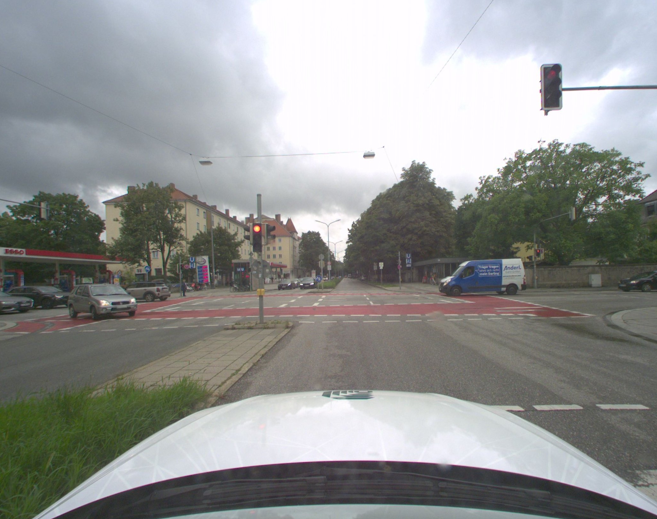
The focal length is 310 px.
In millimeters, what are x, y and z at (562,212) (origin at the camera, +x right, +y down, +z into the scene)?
(20774, -4088, 26535)

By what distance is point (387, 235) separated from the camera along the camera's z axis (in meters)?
49.7

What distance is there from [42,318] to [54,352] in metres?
11.1

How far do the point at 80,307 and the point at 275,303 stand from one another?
901 cm

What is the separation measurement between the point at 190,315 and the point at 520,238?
26.4 m

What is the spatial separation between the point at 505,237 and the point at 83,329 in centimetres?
2872

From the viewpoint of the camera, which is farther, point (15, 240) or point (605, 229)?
point (15, 240)

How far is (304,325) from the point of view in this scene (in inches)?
373

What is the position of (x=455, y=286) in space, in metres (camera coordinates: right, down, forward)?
(8.74, 1.85, 20.53)

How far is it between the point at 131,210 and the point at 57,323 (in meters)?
29.9

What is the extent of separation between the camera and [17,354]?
24.6 feet

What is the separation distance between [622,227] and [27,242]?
3413 inches

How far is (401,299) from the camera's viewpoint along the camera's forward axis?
1871 cm

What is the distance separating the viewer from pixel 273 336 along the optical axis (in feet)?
24.8

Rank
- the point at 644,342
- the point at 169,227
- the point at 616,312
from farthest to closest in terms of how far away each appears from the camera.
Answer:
1. the point at 169,227
2. the point at 616,312
3. the point at 644,342

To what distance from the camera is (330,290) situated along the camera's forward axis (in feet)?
105

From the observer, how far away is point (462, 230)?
37.3 meters

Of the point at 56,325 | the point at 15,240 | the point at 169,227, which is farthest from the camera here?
the point at 15,240

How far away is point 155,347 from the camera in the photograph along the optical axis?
7.25 metres

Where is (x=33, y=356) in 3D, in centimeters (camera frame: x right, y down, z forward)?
(-653, 214, 712)

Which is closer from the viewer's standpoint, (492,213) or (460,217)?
(492,213)

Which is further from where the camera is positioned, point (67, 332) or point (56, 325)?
point (56, 325)

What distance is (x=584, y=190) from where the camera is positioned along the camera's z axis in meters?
22.6
